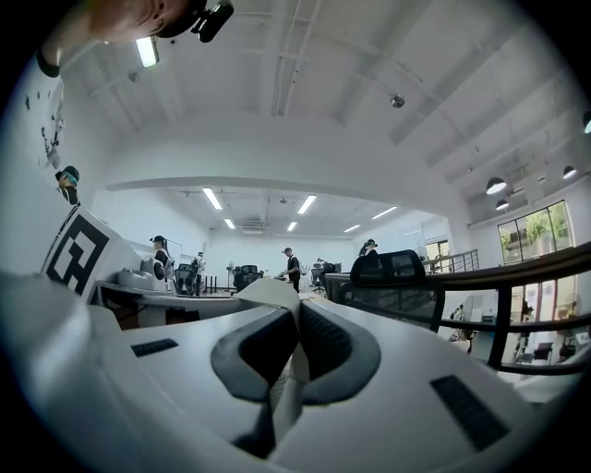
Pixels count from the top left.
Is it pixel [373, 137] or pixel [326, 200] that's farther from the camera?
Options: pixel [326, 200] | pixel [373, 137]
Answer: pixel [326, 200]
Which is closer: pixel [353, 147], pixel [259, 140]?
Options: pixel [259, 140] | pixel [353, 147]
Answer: pixel [259, 140]
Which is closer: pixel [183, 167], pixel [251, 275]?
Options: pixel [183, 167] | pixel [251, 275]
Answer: pixel [183, 167]
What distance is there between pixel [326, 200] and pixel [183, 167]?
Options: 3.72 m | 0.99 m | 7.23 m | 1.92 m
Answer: 3.72 m
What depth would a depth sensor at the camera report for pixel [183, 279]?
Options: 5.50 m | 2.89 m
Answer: 2.89 m
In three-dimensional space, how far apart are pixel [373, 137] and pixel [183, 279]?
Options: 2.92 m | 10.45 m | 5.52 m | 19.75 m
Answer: 5.52 m
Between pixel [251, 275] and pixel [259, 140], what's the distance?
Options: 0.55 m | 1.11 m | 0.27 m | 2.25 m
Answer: 2.25 m
